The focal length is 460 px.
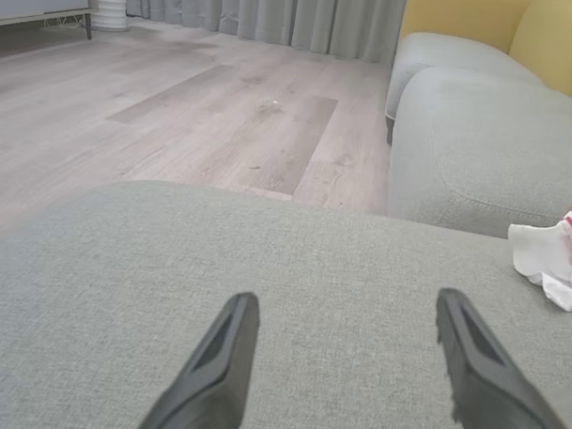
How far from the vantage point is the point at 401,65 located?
1877mm

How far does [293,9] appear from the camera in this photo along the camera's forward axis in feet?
11.756

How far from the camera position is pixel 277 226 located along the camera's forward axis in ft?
1.345

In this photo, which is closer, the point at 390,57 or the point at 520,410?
the point at 520,410

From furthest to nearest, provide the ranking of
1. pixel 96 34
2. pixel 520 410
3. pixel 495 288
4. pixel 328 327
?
pixel 96 34 > pixel 495 288 > pixel 328 327 > pixel 520 410

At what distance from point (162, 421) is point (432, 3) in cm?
294.4

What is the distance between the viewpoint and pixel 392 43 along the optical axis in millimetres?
3532

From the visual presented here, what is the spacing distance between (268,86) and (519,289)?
2.238 m

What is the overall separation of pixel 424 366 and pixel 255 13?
375.6cm

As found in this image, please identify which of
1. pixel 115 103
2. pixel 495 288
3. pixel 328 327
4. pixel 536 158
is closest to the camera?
pixel 328 327

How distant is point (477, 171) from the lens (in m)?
0.674

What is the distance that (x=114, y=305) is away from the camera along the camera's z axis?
0.295 m

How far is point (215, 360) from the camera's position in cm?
8.3

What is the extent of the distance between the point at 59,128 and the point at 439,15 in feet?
6.816

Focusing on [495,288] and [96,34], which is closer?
[495,288]

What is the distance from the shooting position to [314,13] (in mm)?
3553

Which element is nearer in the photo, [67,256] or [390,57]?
[67,256]

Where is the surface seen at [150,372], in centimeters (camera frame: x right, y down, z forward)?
(-7.1, 8.4, 24.6)

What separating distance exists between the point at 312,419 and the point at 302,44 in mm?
3710

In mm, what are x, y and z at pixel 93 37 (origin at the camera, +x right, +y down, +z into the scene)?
(-1109, -1027, 2937)

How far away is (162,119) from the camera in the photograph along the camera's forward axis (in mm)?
1773

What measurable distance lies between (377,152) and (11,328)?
159.9cm

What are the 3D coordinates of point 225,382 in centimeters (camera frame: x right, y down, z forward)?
(-1.0, 2.9, 7.9)
